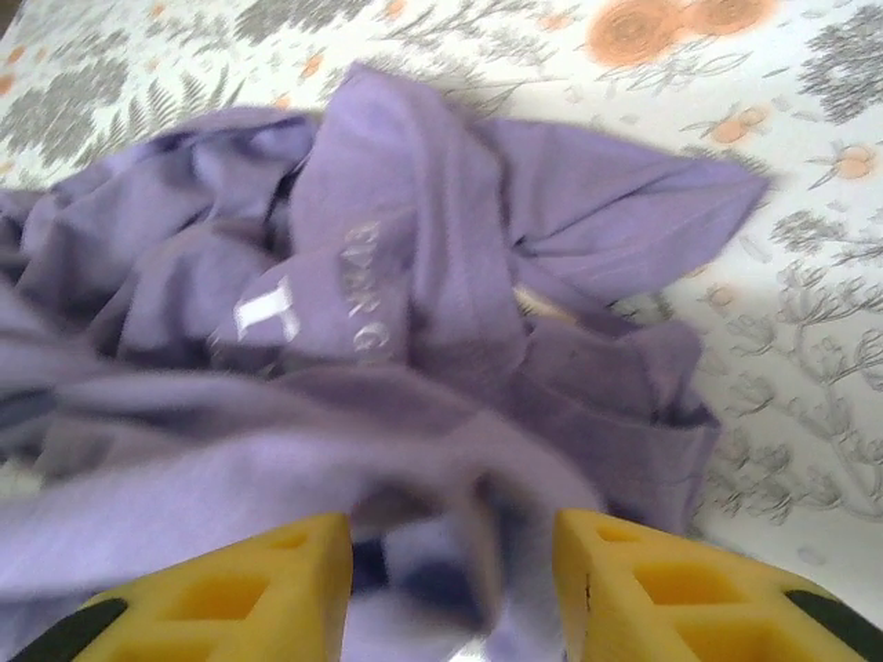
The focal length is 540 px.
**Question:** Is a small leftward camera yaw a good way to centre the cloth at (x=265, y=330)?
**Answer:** yes

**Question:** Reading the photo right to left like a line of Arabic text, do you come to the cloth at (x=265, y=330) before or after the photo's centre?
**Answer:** after

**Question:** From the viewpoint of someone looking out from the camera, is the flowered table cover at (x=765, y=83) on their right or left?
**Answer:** right

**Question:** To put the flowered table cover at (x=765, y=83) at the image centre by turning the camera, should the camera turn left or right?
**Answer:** right

